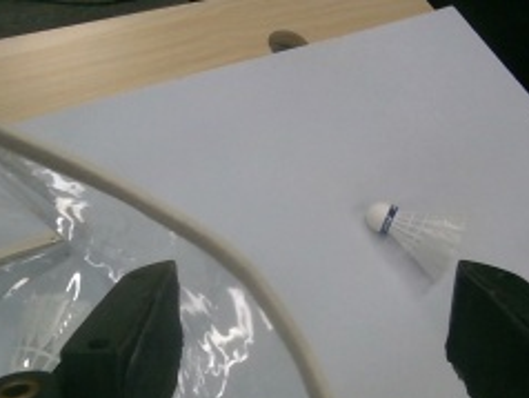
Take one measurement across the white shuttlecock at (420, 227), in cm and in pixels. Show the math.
Physical span ≈ 6.5 cm
Endpoints: (394, 205), (454, 255)
Span in pixels = √((454 - 394)² + (255 - 205)²) = 78 px
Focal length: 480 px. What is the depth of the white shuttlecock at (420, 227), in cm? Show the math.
Distance from the camera = focal length · physical span / span in pixels = 480 · 6.5 / 78 = 40.0 cm
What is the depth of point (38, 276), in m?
0.324
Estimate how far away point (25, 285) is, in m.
0.320
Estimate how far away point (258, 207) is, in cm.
40.0
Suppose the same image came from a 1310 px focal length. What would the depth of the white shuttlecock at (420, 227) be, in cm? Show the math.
Distance from the camera = focal length · physical span / span in pixels = 1310 · 6.5 / 78 = 109.2 cm
